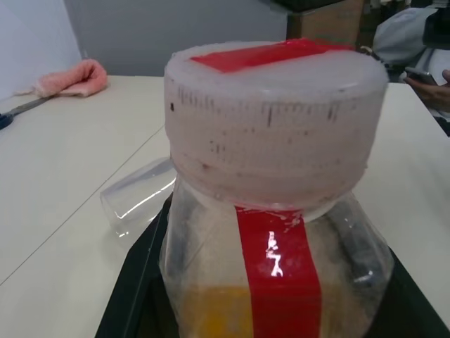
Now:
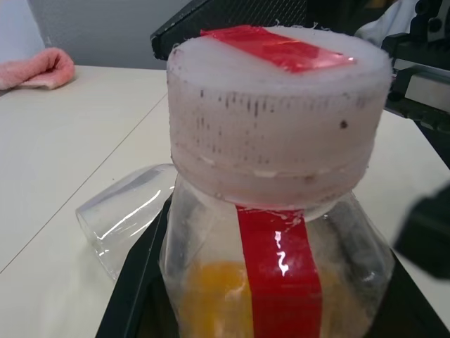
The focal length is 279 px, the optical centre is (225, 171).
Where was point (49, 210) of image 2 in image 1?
[79, 199]
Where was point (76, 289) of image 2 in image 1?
[99, 265]
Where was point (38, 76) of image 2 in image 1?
[74, 85]
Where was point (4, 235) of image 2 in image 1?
[40, 219]
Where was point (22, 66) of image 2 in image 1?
[61, 76]
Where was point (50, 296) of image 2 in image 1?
[77, 270]
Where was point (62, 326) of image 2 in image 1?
[85, 295]
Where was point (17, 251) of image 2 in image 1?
[50, 232]
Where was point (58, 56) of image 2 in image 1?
[92, 67]
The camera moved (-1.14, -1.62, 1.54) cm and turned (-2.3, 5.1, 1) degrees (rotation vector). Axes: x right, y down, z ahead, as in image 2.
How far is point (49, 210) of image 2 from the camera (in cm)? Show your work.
Same point in image 1: (79, 199)
Lens distortion: small
With the camera's turn undone = (79, 199) rotated by (2.3, -5.1, -1) degrees = (47, 192)
Disparity in y = 192 - 210 = -18 px
Pixels from centre = 192 - 171 = 21 px
Depth = (focal length * move down - pixels from centre * move ahead) / disparity = (279 * (-1.62) - 21 * 1.54) / (-18) = (-451.98 - 32.34) / (-18) = -484.32 / (-18) = 26.9 cm
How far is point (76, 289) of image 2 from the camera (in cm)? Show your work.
Same point in image 1: (99, 265)
Lens distortion: small
With the camera's turn undone = (99, 265) rotated by (2.3, -5.1, -1) degrees = (71, 259)
Disparity in y = 259 - 289 = -30 px
Pixels from centre = 259 - 171 = 88 px
Depth = (focal length * move down - pixels from centre * move ahead) / disparity = (279 * (-1.62) - 88 * 1.54) / (-30) = (-451.98 - 135.52) / (-30) = -587.5 / (-30) = 19.6 cm
